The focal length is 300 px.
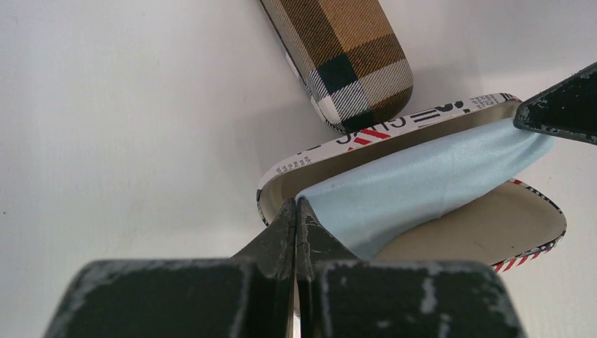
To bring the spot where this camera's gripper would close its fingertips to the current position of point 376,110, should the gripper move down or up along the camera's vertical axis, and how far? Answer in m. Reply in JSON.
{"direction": "up", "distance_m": 0.052}

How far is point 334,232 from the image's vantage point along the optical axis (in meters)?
0.164

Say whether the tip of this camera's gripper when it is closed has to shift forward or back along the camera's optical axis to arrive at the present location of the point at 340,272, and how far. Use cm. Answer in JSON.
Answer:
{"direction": "back", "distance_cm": 11.6}

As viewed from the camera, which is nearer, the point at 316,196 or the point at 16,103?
the point at 316,196

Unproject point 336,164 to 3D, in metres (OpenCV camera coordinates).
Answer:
(0.017, -0.004, 0.152)

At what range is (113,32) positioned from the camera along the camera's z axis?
0.195m

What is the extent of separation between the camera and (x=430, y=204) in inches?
6.77

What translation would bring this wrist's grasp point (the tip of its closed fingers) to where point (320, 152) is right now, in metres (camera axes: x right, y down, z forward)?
(0.012, -0.027, 0.003)

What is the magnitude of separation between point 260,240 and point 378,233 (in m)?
0.100

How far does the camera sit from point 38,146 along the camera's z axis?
18.9 cm

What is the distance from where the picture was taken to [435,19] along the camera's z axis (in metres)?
0.210

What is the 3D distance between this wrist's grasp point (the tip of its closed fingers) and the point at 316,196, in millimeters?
11

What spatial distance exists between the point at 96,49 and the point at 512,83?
283mm

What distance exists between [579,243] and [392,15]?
0.674ft

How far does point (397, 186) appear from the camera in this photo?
0.158 m

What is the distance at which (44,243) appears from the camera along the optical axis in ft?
0.614

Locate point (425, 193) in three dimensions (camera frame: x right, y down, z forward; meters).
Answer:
(0.068, 0.012, 0.166)

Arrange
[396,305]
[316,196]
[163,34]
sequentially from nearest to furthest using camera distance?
[396,305] → [316,196] → [163,34]

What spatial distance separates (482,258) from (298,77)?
0.474 feet

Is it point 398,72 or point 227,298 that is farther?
point 398,72

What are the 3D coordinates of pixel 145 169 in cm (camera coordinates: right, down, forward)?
(-9.9, -0.1, 19.3)

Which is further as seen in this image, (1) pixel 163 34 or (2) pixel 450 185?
(1) pixel 163 34

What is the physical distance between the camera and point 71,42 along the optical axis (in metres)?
0.193

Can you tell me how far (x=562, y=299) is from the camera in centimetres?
20.7

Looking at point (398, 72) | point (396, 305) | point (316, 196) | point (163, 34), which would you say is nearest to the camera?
point (396, 305)

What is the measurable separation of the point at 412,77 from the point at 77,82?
0.690 feet

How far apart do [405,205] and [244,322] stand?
0.489ft
